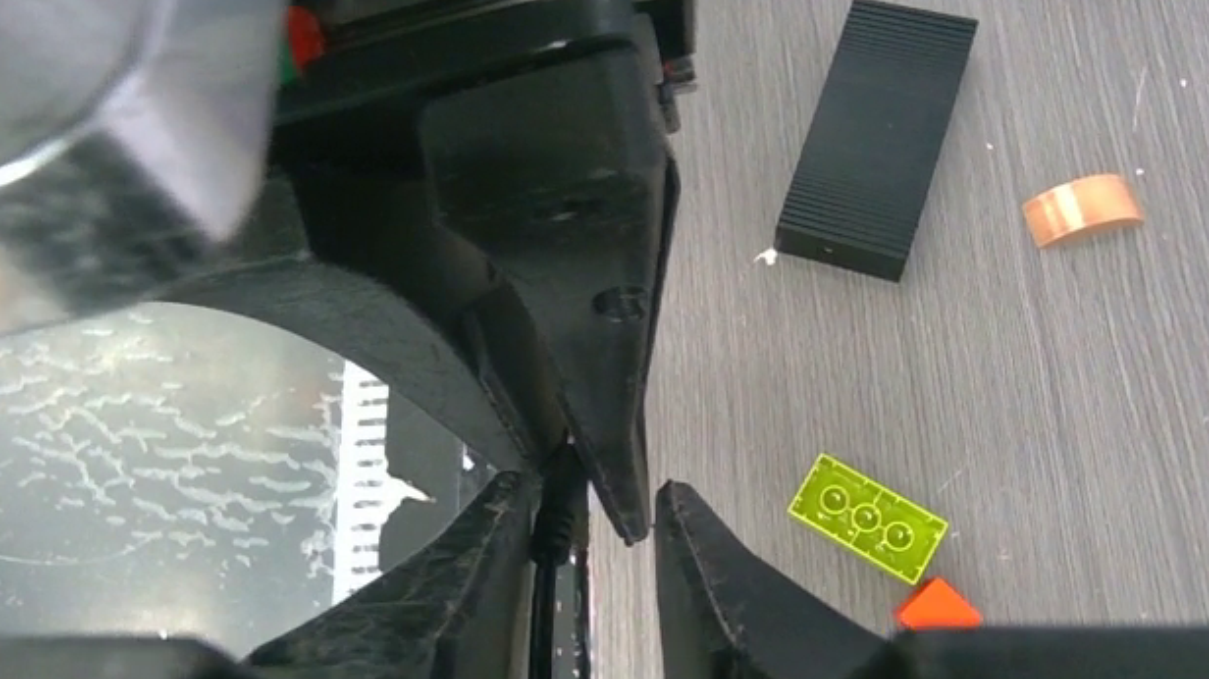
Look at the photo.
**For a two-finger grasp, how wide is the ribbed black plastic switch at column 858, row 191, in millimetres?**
approximately 63 millimetres

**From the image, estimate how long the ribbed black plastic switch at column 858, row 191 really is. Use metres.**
approximately 0.142 metres

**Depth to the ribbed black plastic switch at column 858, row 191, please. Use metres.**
approximately 0.418 metres

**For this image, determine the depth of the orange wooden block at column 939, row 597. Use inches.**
approximately 14.5 inches

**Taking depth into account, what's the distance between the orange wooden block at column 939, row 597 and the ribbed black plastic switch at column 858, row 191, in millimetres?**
approximately 196 millimetres

